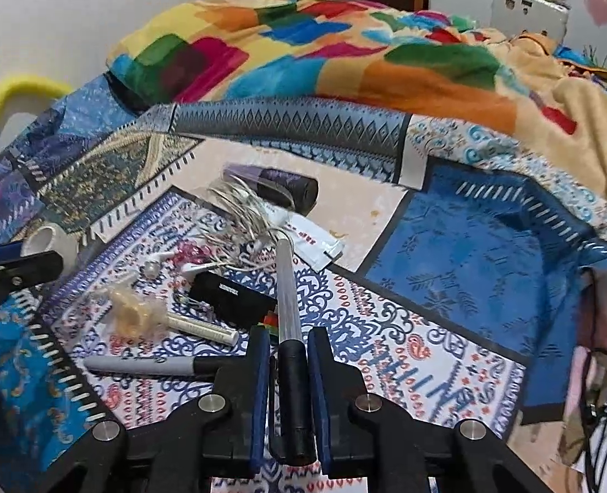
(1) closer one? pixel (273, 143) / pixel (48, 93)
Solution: pixel (273, 143)
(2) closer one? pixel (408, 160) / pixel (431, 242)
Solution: pixel (431, 242)
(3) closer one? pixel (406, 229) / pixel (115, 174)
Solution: pixel (406, 229)
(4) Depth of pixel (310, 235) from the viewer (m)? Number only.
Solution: 0.234
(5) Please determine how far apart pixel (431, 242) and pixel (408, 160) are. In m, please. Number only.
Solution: 0.120
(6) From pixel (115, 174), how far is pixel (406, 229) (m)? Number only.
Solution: 0.296
